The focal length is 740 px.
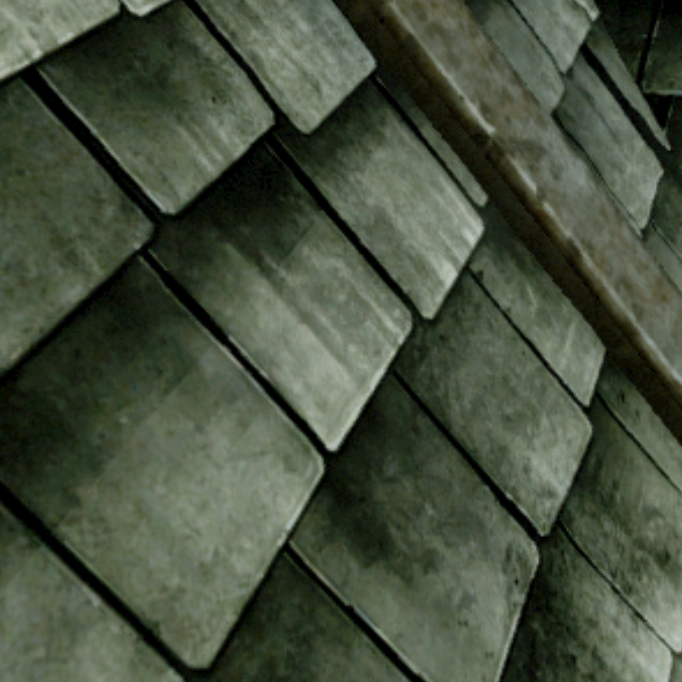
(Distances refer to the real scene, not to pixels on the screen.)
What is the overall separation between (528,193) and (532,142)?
0.97ft

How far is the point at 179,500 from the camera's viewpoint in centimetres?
172

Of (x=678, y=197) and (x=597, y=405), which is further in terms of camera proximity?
(x=678, y=197)

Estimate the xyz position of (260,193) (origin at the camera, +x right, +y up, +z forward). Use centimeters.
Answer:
(-26, 45, 227)

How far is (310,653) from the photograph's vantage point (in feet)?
6.04

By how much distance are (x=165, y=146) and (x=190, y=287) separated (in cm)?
43

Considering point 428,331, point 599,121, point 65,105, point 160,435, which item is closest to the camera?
point 160,435

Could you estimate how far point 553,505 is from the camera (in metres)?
2.75

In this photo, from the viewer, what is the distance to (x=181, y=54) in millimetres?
2233

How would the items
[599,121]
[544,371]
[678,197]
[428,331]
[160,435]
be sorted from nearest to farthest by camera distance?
[160,435], [428,331], [544,371], [599,121], [678,197]

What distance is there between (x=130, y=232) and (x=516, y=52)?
8.59 ft

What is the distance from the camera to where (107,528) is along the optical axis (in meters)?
1.57

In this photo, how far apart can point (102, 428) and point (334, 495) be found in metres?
0.72

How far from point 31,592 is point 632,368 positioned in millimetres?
2753

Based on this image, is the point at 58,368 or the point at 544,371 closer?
the point at 58,368

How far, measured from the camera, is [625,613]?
9.33 ft

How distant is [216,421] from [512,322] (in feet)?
4.92

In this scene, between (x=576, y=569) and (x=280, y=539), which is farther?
(x=576, y=569)

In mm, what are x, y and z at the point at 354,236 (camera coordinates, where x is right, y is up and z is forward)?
(27, 343, 2512)

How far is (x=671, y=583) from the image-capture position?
10.2ft

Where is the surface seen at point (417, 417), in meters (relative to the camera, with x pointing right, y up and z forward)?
(0.22, -0.24, 2.42)

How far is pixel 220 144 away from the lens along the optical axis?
87.3 inches

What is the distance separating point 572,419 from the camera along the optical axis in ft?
9.95
